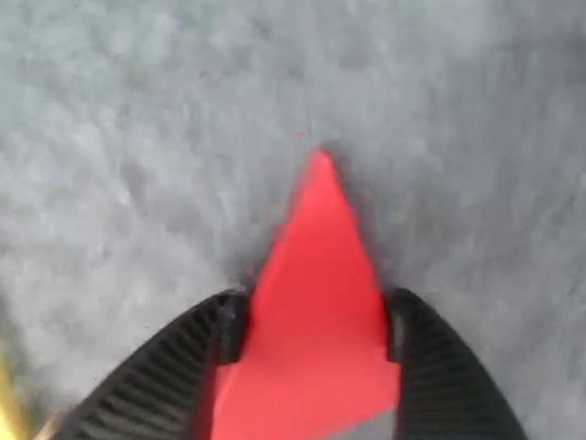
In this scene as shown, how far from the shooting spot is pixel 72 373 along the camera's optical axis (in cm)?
13.1

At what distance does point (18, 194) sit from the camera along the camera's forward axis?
0.113 m

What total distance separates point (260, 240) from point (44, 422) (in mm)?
83

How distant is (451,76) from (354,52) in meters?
0.021

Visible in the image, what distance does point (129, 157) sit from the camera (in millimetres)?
110

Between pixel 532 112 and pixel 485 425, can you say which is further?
pixel 532 112

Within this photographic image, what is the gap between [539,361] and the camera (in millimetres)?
130

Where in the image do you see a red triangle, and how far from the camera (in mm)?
(313, 290), 110 mm

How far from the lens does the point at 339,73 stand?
10.4cm

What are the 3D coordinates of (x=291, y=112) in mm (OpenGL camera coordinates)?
(0, 23, -106)

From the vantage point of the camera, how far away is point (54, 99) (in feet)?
0.344

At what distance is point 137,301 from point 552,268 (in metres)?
0.104

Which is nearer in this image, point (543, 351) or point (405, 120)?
point (405, 120)

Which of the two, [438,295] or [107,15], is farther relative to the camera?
[438,295]

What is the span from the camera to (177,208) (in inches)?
4.48

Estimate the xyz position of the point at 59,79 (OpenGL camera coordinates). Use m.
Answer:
(-0.049, 0.029, -0.103)

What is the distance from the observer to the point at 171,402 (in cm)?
8.7

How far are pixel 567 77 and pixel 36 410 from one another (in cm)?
15.7
